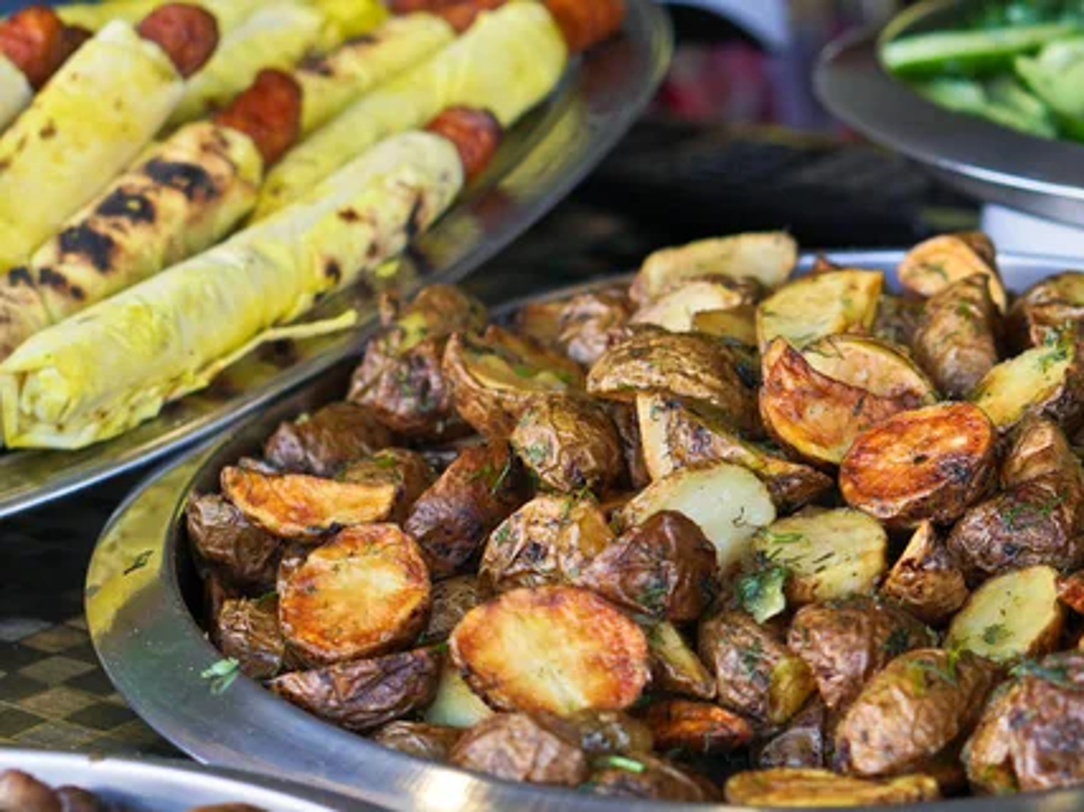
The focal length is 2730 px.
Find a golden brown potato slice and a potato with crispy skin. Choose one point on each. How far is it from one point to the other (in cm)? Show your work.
Golden brown potato slice: at (823, 790), depth ≈ 70.7 cm
Potato with crispy skin: at (552, 650), depth ≈ 74.2 cm
Difference in the image plane ≈ 8.1 cm
Depth difference = 74.2 − 70.7 = 3.5 cm
Straight-line distance = √(difference in the image plane² + depth difference²) = √(8.1² + 3.5²) = 8.8 cm
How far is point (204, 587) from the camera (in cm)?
86.7
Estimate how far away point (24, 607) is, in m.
0.922
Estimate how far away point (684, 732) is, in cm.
74.9
